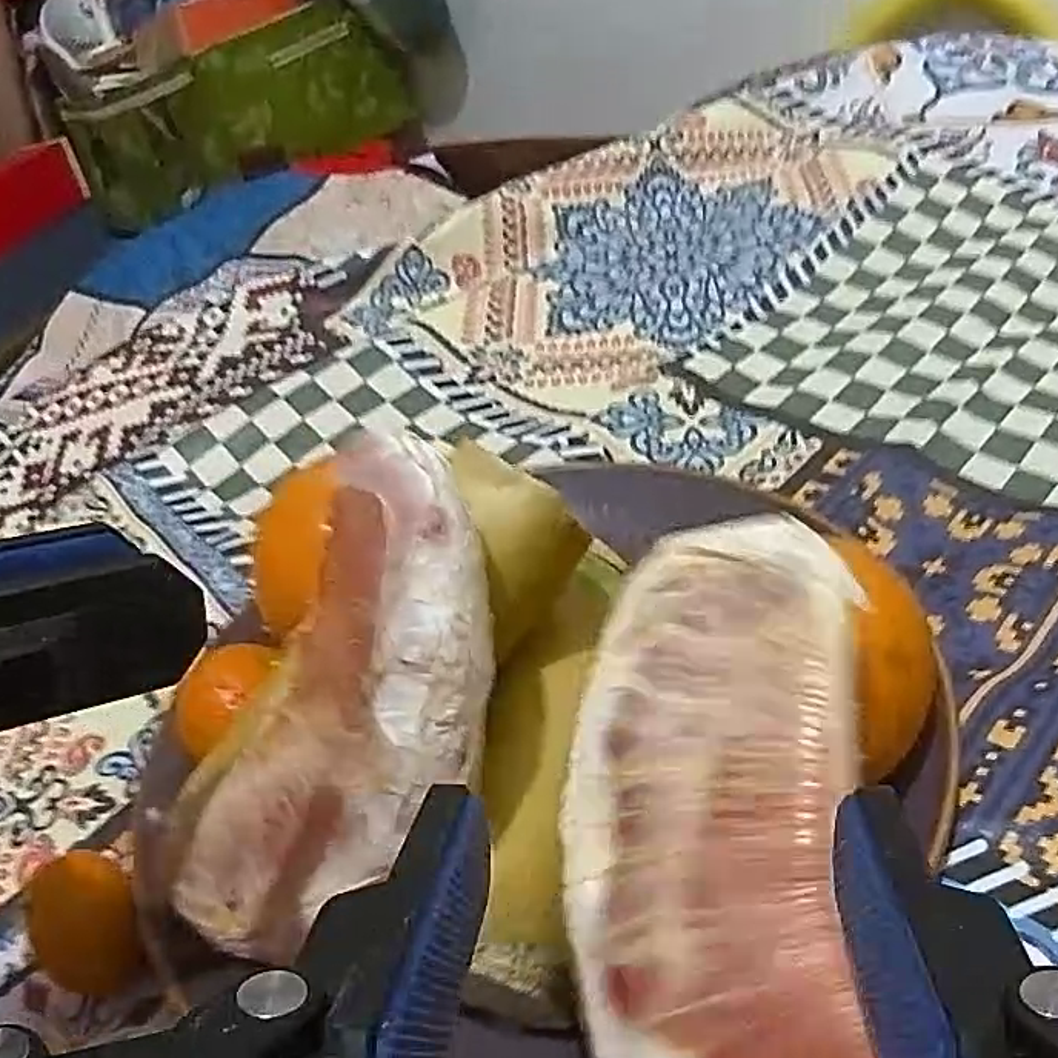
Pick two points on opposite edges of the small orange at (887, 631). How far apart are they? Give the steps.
Actual span ≈ 4.0 cm
Edge pixels: (876, 553), (905, 755)
Span in pixels = sqrt((905 - 876)^2 + (755 - 553)^2) = 204 px
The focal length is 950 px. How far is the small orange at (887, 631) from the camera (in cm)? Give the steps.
Depth = focal length * actual span / span in pixels = 950 * 4.0 / 204 = 18.6 cm
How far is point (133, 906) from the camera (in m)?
0.184
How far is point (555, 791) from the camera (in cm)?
17.6
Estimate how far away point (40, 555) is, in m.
0.121
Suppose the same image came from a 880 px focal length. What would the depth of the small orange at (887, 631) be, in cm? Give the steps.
Depth = focal length * actual span / span in pixels = 880 * 4.0 / 204 = 17.3 cm
